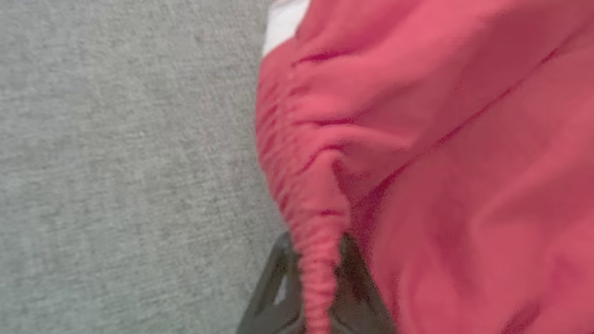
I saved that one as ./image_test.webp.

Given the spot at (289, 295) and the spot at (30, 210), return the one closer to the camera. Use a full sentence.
Between the spot at (289, 295) and the spot at (30, 210), the one more in the foreground is the spot at (289, 295).
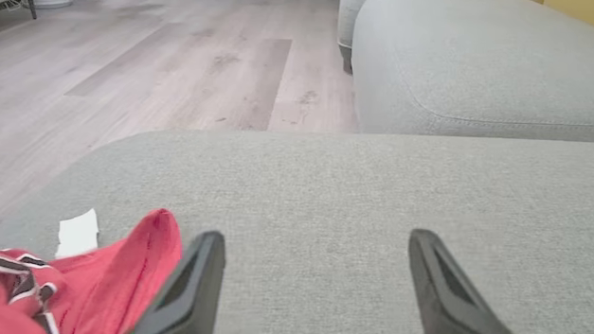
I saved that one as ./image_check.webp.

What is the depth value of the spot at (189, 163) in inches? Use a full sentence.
The spot at (189, 163) appears at a camera distance of 16.4 inches.
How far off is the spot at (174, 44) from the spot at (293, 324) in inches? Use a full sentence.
The 3D distance between the spot at (293, 324) and the spot at (174, 44) comes to 88.3 inches.
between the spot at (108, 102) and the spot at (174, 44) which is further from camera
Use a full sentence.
Of the two, the spot at (108, 102) and the spot at (174, 44), the farther is the spot at (174, 44).
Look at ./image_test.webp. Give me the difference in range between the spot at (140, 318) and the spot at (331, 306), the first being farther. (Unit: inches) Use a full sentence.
Along the viewing axis, the spot at (140, 318) lies beyond the spot at (331, 306) by 0.8 inches.
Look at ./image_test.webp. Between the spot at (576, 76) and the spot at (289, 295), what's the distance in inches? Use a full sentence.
As the crow flies, the spot at (576, 76) to the spot at (289, 295) is 3.6 inches.
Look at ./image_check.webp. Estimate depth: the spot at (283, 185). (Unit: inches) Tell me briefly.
The scene depth at the spot at (283, 185) is 14.4 inches.
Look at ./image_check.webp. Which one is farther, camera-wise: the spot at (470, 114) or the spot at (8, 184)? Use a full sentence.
Between the spot at (470, 114) and the spot at (8, 184), the object deeper in the scene is the spot at (8, 184).
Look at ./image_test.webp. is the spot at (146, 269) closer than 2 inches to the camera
No
